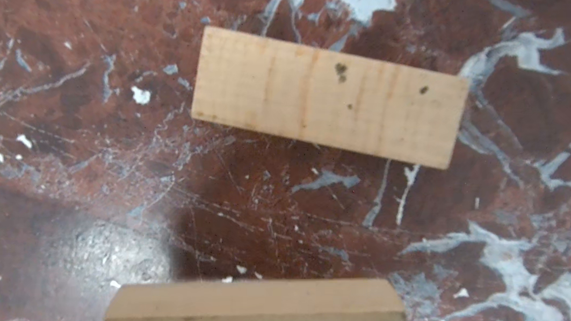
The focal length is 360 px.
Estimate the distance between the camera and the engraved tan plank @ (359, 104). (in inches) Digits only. 4.0
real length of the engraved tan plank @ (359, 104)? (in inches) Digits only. 2.9
